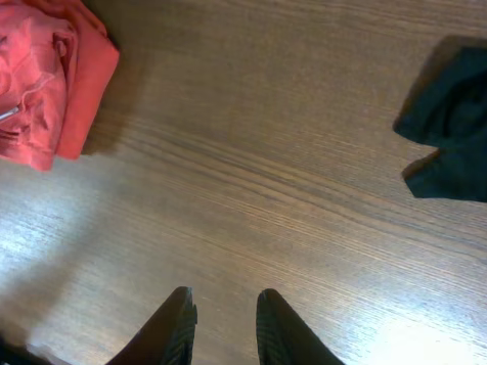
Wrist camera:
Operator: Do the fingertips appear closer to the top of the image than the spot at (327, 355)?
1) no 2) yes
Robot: 2
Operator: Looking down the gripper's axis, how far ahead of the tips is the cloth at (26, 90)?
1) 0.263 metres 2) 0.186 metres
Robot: 1
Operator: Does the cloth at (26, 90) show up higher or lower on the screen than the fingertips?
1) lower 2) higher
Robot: 2
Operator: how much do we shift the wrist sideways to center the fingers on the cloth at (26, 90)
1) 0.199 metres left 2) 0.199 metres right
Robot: 1
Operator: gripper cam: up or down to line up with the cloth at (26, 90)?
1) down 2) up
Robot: 2
